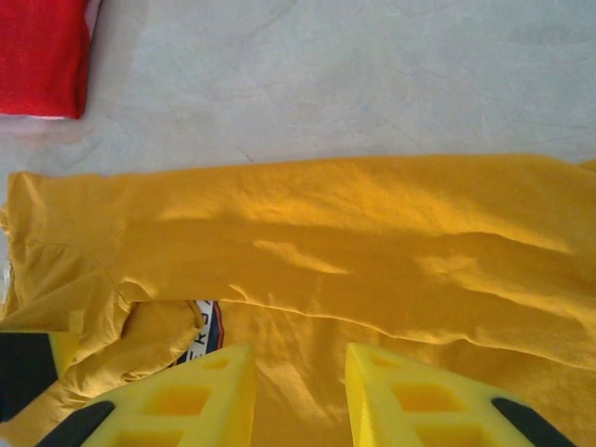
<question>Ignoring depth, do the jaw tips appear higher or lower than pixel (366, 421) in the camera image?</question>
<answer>higher</answer>
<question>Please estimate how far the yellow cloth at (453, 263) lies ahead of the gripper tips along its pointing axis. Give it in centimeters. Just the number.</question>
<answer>9.9</answer>
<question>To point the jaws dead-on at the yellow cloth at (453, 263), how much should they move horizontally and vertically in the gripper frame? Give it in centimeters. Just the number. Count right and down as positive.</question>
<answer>[8.4, 3.2]</answer>
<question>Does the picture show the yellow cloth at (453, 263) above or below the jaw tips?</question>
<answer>above</answer>
